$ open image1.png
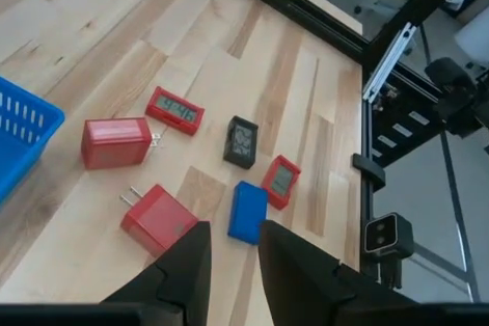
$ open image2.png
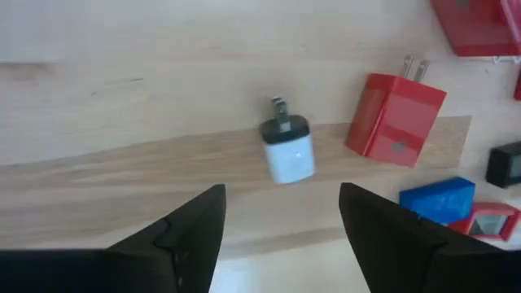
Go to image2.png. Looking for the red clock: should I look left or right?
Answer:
right
